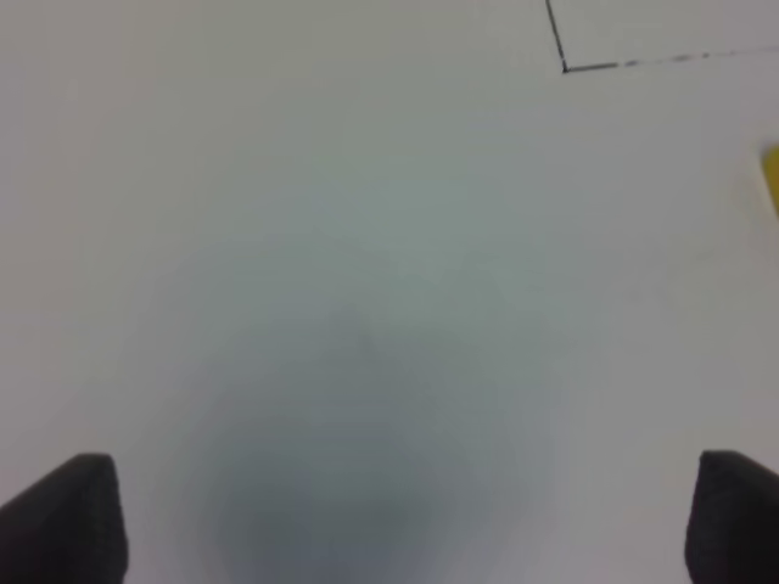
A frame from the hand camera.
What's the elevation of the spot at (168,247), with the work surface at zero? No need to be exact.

0.00 m

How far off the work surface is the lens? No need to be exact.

0.40 m

